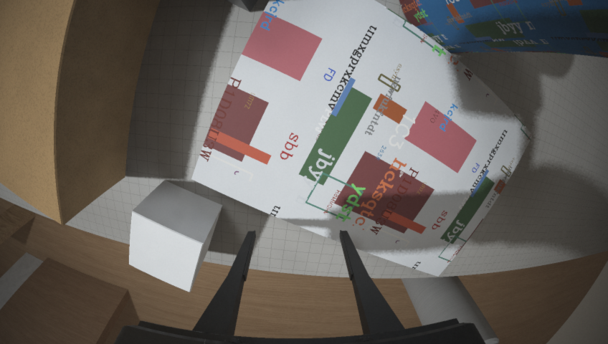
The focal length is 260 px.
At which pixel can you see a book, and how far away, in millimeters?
(361,132), 126 millimeters

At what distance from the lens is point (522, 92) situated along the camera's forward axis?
13.4 centimetres

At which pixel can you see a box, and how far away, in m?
(68, 97), 0.073 m

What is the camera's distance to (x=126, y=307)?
1.317 m

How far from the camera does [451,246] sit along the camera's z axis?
6.17 inches

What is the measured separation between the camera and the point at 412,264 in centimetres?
16.0

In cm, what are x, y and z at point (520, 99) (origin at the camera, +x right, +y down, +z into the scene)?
(15.5, -5.2, 13.6)

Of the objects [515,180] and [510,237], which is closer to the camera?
[515,180]

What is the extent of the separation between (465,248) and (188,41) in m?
0.244

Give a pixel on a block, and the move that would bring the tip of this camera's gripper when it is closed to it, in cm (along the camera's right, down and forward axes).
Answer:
(172,233), offset (-6.2, -0.1, -1.4)

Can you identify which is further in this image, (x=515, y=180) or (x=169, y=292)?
(x=169, y=292)

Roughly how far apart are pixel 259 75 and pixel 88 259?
1.788 metres

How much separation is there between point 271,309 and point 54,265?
5.206ft

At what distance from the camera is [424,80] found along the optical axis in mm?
117

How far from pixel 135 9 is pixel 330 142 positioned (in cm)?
12.3

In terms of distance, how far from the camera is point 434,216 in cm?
14.6

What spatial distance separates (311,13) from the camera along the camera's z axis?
0.105 meters

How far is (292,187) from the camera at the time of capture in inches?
5.34

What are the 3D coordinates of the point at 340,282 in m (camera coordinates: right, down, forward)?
(0.187, 0.560, 1.228)

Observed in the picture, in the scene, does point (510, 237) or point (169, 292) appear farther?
point (169, 292)
